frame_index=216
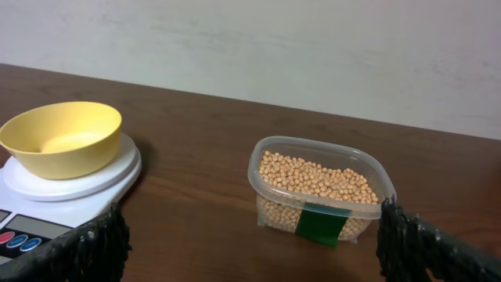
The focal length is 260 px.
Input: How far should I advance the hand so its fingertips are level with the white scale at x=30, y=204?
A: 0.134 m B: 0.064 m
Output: A
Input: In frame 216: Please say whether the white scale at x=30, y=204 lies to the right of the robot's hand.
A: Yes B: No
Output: B
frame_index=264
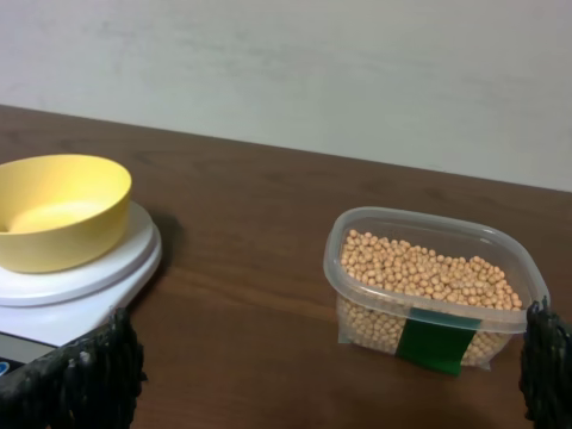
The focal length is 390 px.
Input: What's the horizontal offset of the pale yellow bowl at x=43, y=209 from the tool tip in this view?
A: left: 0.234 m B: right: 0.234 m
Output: A
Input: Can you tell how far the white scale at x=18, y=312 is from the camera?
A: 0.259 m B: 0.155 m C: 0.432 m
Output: A
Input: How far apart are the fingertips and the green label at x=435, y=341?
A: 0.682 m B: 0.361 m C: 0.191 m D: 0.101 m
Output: C
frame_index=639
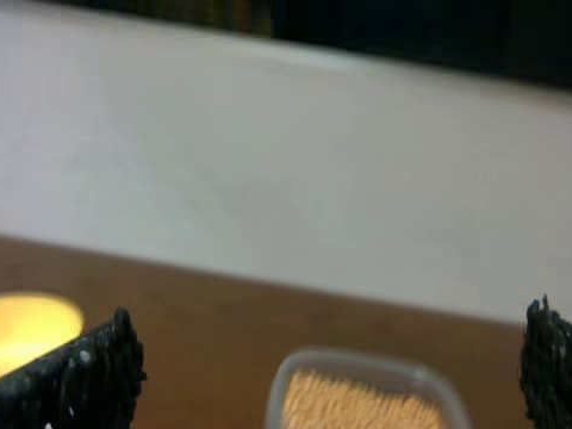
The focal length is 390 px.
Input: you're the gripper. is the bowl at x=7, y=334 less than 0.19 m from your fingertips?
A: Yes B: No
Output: B
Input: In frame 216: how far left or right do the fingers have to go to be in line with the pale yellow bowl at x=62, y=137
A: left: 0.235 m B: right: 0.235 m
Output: A
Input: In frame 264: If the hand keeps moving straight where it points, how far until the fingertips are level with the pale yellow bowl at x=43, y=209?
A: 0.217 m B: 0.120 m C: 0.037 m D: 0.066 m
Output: A
